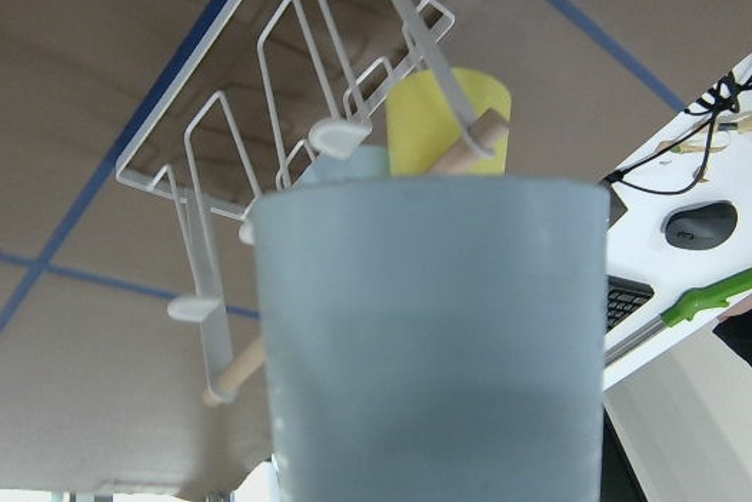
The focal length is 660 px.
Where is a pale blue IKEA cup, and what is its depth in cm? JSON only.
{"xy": [433, 309], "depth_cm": 10.0}
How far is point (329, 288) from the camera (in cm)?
10.4
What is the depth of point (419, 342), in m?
0.10
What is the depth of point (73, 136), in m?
0.45
